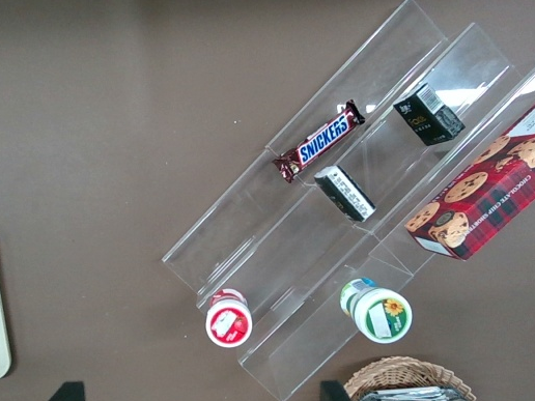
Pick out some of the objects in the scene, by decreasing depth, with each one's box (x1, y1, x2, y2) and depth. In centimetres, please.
- chocolate candy bar: [274, 101, 365, 182]; 52.1 cm
- small black box: [394, 83, 464, 146]; 45.3 cm
- chocolate candy bar: [314, 166, 375, 222]; 44.5 cm
- white red bottle: [205, 288, 253, 348]; 42.7 cm
- white green bottle: [340, 278, 413, 344]; 37.3 cm

